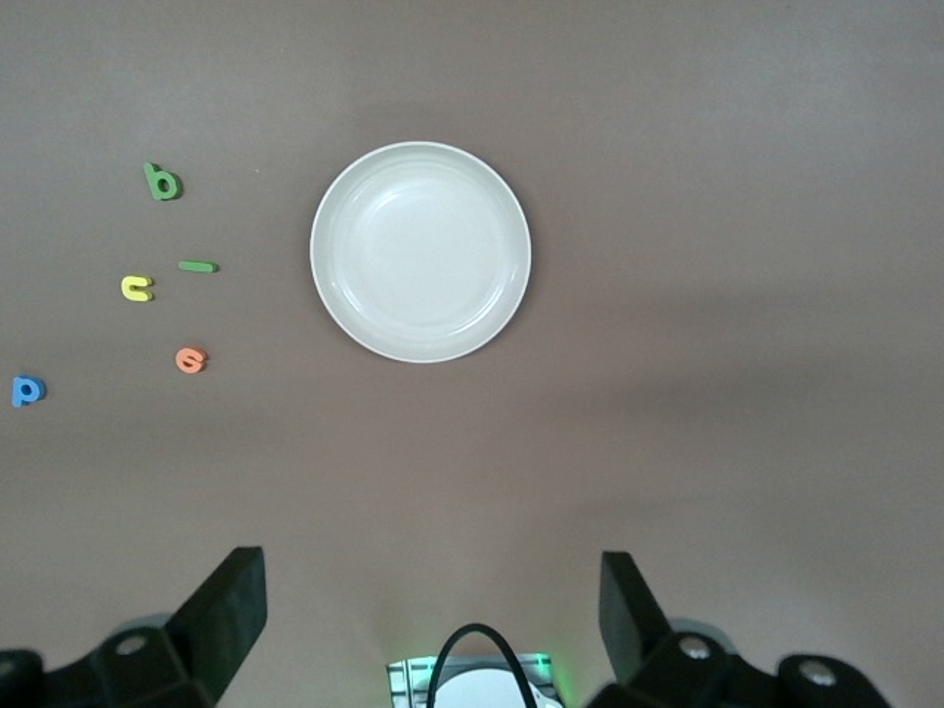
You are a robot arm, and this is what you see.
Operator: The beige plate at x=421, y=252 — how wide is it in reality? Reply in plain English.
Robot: I'd put it at 20 cm.
